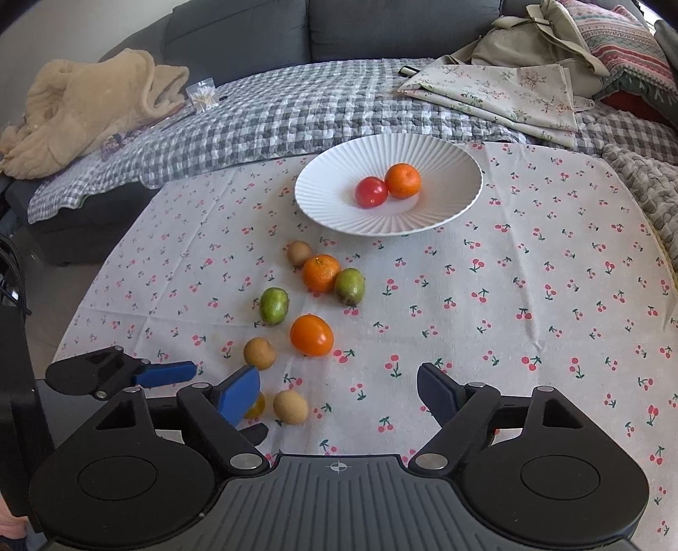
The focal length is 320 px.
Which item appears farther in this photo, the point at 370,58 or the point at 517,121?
the point at 370,58

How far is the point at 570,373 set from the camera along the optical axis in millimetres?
200

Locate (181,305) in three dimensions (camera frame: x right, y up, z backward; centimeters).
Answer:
(-18.4, -1.4, -33.6)

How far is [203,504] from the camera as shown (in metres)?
0.043

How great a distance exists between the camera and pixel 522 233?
30.1cm

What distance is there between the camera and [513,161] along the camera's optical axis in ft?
1.194

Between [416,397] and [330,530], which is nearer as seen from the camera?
[330,530]

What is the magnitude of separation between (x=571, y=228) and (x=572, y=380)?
0.617 ft

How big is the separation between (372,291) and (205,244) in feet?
0.796

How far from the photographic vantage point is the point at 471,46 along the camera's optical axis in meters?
0.589

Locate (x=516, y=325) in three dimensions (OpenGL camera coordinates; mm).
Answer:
(151, -27, -240)

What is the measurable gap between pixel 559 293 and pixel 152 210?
2.067 ft

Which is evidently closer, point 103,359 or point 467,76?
point 103,359

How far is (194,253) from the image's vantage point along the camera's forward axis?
1.278 ft

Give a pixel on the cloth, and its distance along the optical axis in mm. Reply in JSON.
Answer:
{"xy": [530, 297], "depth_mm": 252}

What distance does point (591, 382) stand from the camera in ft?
0.616

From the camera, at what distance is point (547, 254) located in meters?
0.277

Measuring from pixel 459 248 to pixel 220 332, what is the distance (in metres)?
0.257
